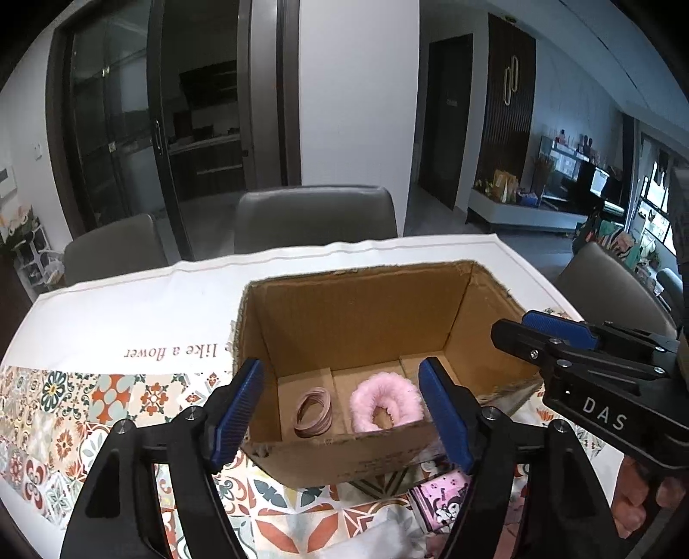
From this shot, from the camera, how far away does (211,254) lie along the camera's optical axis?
1.810 meters

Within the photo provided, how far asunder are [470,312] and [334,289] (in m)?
0.153

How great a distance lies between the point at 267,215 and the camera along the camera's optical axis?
54.5cm

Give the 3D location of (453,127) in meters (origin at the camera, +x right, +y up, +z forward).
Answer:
(1.217, 1.784, 2.275)

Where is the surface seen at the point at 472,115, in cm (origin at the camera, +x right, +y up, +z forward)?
(126.0, 170.1, 189.8)

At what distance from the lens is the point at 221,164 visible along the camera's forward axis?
8.559 feet

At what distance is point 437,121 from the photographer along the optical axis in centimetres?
254.7

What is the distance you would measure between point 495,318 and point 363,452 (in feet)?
0.581

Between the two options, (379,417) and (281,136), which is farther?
(281,136)

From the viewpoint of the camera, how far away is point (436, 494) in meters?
0.176

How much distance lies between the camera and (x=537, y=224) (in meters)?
2.080

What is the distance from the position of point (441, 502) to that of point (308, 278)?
0.785 feet

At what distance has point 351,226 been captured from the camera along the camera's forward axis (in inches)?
22.58

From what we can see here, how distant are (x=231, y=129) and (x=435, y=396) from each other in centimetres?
354.1

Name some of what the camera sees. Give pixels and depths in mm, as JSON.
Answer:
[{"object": "pink fluffy scrunchie", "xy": [386, 406], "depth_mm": 257}, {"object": "cardboard box", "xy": [366, 318], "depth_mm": 265}]

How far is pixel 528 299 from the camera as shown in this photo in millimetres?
426

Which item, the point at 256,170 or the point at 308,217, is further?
the point at 256,170

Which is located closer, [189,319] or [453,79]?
[189,319]
